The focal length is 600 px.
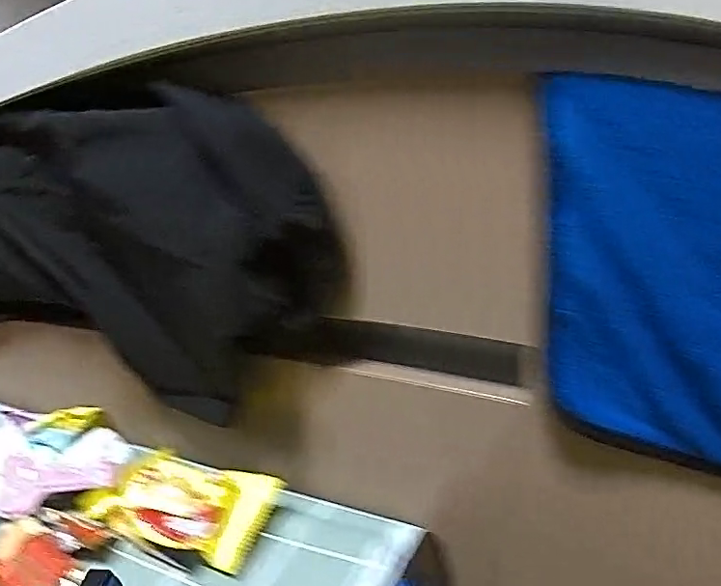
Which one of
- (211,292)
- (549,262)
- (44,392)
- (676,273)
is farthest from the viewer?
(44,392)

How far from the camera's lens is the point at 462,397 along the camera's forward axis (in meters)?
0.31

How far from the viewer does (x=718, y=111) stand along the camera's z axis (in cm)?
20.9

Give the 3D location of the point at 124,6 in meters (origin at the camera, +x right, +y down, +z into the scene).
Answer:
(-0.122, -0.171, 0.292)

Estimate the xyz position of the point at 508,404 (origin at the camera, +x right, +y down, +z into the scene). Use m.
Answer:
(0.077, 0.054, 0.296)

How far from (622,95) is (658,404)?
0.449 feet

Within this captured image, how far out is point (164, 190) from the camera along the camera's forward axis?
31.3 cm

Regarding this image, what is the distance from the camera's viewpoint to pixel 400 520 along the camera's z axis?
34.5 cm

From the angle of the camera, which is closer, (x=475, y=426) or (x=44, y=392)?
(x=475, y=426)

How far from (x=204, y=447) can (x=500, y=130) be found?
0.29 m

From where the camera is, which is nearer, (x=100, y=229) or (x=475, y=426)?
(x=475, y=426)

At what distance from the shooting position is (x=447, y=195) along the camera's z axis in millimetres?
282

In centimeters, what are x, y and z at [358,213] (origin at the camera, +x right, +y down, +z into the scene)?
(0.0, -4.1, 30.4)

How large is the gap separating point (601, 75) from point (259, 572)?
0.994 feet

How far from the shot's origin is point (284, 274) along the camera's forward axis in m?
0.31

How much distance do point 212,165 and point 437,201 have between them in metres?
0.12

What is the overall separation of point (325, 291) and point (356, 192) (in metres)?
0.06

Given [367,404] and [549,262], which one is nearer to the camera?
[549,262]

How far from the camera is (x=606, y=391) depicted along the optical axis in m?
0.26

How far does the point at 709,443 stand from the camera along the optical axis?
243mm

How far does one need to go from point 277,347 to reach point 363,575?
0.14 m

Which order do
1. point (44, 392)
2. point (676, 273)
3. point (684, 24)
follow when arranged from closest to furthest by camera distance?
point (684, 24)
point (676, 273)
point (44, 392)

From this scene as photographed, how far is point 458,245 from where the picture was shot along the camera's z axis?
0.939 ft
